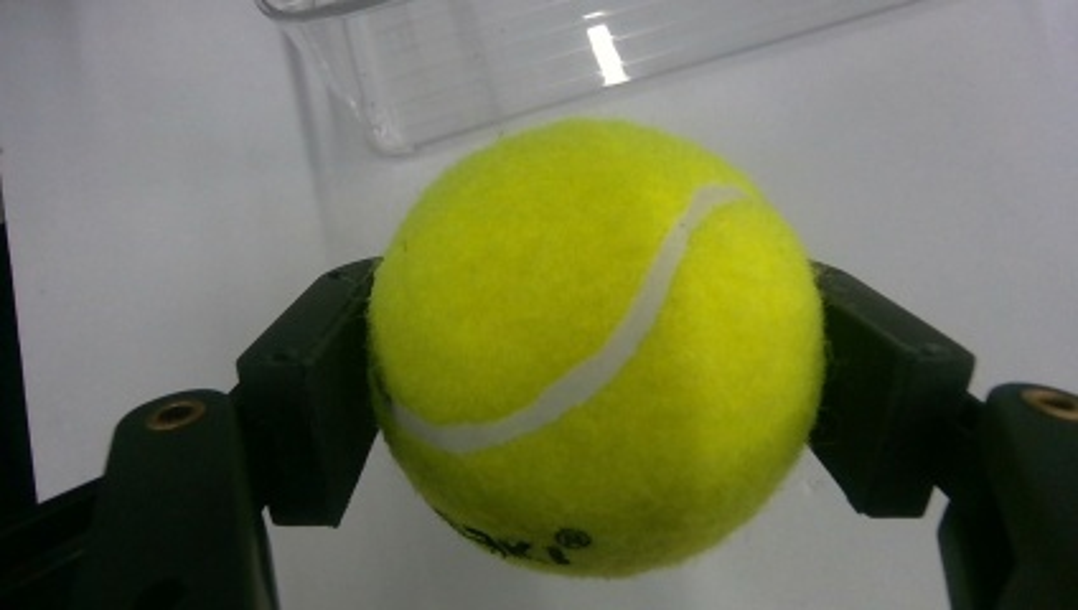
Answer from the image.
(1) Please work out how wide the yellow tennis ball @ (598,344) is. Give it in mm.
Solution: It's about 64 mm across.
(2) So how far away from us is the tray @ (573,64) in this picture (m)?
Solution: The camera is 0.203 m from the tray @ (573,64).
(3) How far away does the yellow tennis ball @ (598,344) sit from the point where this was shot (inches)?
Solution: Roughly 2.5 in.
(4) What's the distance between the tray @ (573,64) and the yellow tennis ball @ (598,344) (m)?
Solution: Somewhere around 0.167 m.
